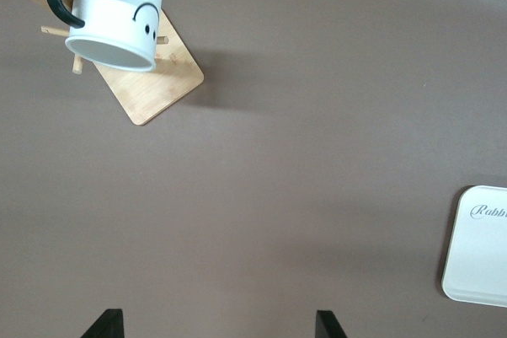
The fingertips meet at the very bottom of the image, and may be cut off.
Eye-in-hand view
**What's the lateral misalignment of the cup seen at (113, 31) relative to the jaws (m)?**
left: 0.113 m

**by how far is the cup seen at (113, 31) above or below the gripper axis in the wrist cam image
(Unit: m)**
up: 0.216 m

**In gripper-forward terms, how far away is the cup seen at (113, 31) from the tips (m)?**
approx. 0.169 m

